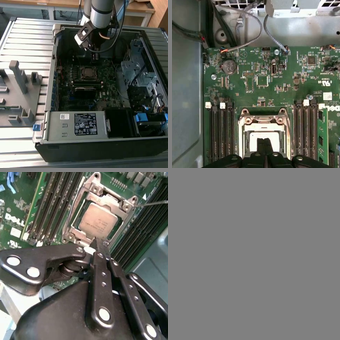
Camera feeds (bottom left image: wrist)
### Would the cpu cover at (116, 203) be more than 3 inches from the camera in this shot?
yep

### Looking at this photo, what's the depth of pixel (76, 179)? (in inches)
Its depth is about 6.3 inches.

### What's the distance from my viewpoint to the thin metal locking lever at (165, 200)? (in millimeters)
I'd estimate 173 millimeters.

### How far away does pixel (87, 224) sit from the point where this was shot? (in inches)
Somewhere near 7.2 inches.

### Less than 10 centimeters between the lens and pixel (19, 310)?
yep

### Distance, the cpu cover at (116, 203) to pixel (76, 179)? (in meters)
Best guess: 0.057 meters.

